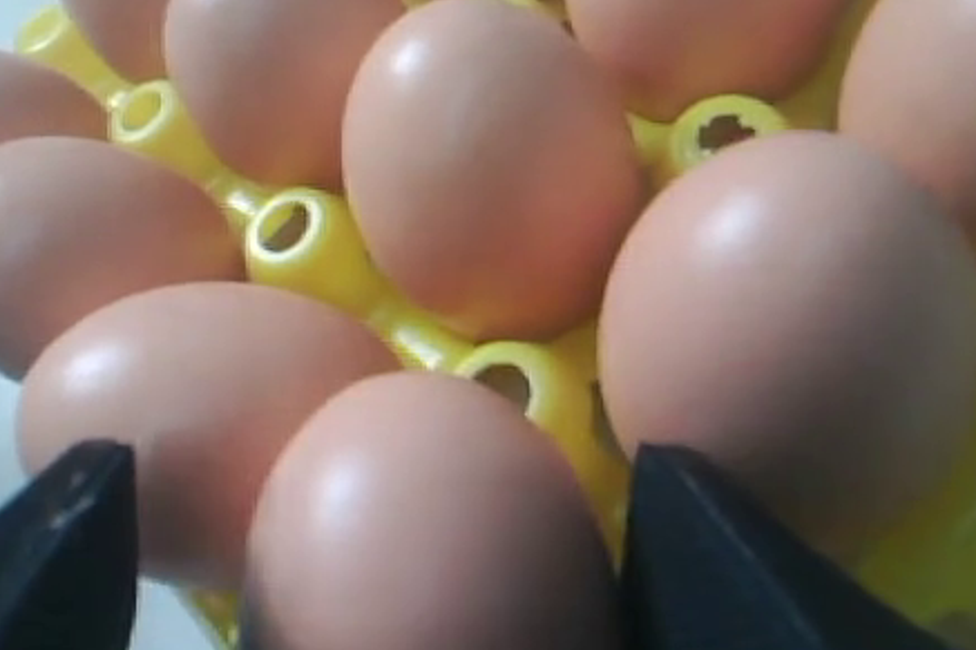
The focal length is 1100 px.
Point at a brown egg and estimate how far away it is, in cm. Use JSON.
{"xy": [429, 639], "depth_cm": 9.8}
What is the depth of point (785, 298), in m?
0.11
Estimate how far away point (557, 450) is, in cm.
11.8
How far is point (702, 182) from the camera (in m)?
0.12
